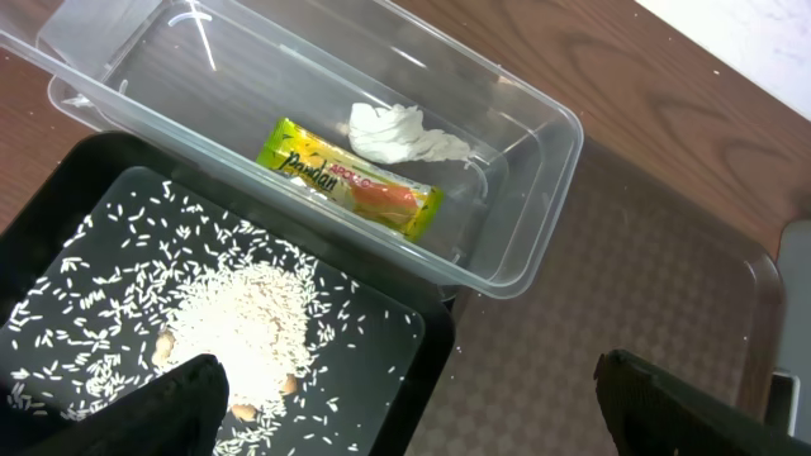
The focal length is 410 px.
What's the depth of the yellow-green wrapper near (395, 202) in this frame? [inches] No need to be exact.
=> roughly 12 inches
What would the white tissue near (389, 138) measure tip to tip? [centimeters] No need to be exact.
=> roughly 8 centimeters
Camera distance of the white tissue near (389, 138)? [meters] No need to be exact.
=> roughly 0.30 meters
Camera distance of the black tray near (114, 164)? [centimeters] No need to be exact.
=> roughly 28 centimeters
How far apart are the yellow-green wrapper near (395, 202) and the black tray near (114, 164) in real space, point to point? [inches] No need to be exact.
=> roughly 8 inches
